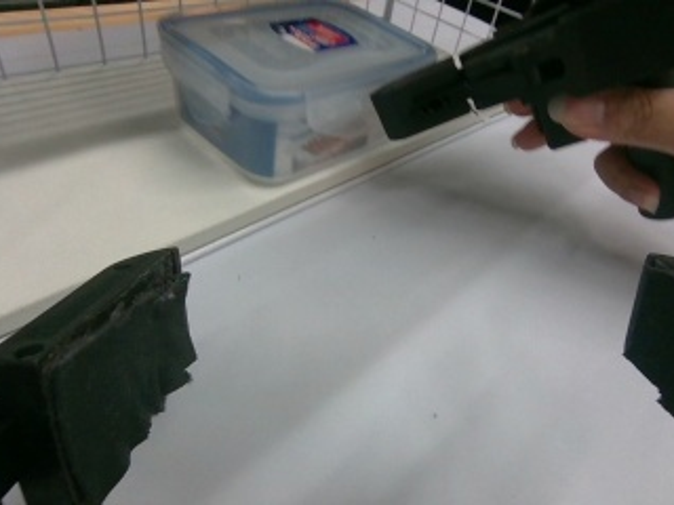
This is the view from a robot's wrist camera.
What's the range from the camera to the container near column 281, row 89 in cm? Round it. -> 19
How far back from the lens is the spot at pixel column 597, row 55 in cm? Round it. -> 15
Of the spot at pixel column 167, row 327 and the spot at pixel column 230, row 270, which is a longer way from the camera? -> spot at pixel column 230, row 270
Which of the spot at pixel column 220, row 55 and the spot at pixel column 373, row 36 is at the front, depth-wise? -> spot at pixel column 220, row 55
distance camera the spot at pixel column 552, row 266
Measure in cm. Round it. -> 23
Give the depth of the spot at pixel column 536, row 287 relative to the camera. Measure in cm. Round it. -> 22
